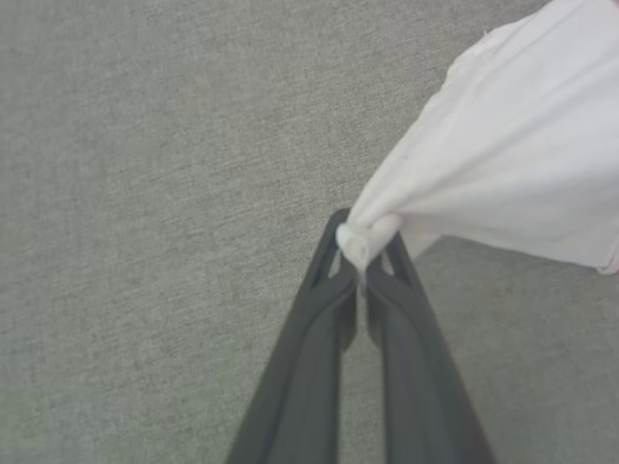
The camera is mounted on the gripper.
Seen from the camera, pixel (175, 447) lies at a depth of 6.6 inches.
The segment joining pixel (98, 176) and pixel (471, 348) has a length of 6.7 inches.
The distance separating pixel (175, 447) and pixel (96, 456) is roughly 1.2 inches.
